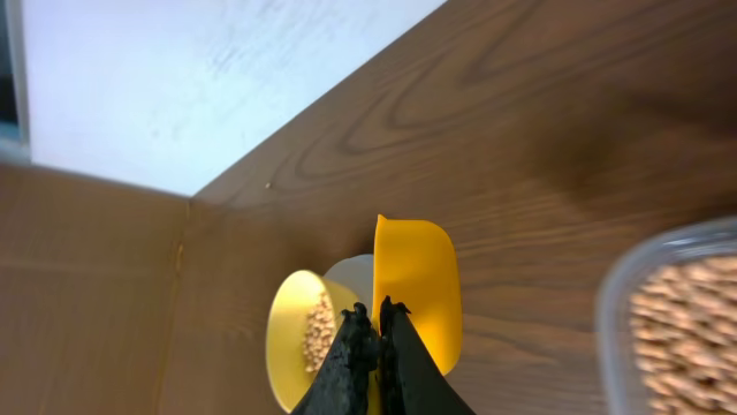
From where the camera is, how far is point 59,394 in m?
0.780

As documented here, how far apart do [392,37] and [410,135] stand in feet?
0.461

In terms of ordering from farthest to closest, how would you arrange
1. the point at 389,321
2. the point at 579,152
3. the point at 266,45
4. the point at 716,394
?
the point at 266,45 → the point at 579,152 → the point at 716,394 → the point at 389,321

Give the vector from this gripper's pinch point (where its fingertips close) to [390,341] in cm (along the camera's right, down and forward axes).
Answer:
(0.6, -0.7, -1.7)

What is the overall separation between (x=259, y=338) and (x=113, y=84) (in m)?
0.439

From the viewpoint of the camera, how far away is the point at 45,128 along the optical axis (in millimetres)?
694

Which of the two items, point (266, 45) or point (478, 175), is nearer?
point (478, 175)

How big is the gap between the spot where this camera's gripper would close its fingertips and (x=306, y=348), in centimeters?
29.4

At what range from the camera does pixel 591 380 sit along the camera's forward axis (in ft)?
0.728

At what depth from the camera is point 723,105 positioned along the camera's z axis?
0.203 meters

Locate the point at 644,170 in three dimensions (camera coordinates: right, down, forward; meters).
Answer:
(0.170, -0.021, 0.225)

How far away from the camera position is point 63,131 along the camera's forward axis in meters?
0.706

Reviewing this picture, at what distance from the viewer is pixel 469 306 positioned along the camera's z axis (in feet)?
0.973

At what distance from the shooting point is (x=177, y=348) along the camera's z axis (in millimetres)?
842

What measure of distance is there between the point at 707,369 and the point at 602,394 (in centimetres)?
8.4

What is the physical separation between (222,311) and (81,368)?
41.3cm

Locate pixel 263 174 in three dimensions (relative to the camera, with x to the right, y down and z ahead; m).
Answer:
(-0.183, -0.055, 0.673)

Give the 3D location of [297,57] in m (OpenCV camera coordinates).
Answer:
(-0.087, -0.193, 0.485)

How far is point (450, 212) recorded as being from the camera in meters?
0.331

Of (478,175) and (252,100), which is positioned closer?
(478,175)

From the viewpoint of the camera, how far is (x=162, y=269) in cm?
95.8

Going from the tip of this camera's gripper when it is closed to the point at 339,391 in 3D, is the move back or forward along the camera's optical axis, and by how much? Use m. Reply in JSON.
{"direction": "back", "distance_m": 0.031}

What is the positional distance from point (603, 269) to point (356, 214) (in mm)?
262

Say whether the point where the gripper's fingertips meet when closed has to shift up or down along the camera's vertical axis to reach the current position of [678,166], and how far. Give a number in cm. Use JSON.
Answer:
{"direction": "up", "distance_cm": 5.7}

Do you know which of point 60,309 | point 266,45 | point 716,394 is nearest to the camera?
point 716,394

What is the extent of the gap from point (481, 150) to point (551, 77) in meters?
0.075

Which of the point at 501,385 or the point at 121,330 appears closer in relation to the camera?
the point at 501,385
